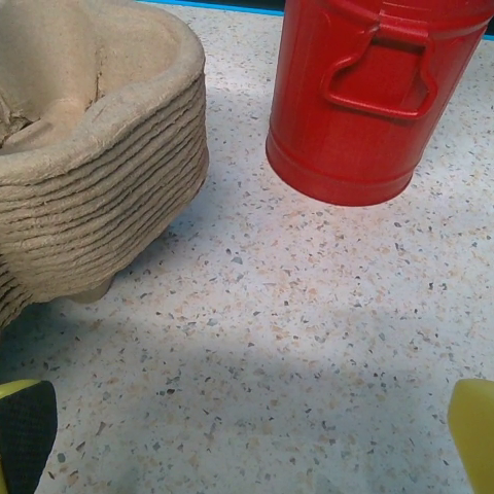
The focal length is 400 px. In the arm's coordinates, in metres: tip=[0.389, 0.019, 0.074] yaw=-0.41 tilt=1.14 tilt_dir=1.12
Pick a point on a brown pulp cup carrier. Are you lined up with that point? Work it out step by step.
Brown pulp cup carrier: at (63, 76)
Spot straight below the gripper: (234, 461)
Offset right in the image ~ -0.071 m
Offset up in the image ~ 0.118 m
Image right, in the arm's axes = (cos(yaw), sin(yaw)) = (cos(-0.41), sin(-0.41)) = (0.917, -0.399)
Image up, in the arm's axes = (-sin(yaw), cos(yaw)) = (0.399, 0.917)
Move = offset right * image right + offset up * image up = -0.071 * (0.917, -0.399) + 0.118 * (0.399, 0.917) = (-0.018, 0.137) m
New position = tip + move = (0.389, 0.019) + (-0.018, 0.137) = (0.371, 0.156) m
Distance to move = sqrt((-0.018)**2 + 0.137**2) = 0.138 m
Lined up (within 0.02 m)? 0.138 >= 0.02, so no
